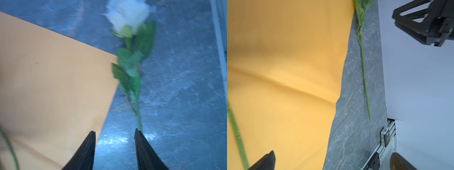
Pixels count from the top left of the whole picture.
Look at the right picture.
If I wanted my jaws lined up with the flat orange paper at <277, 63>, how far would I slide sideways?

left 8.1 cm

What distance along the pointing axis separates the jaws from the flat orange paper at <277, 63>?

about 13.1 cm

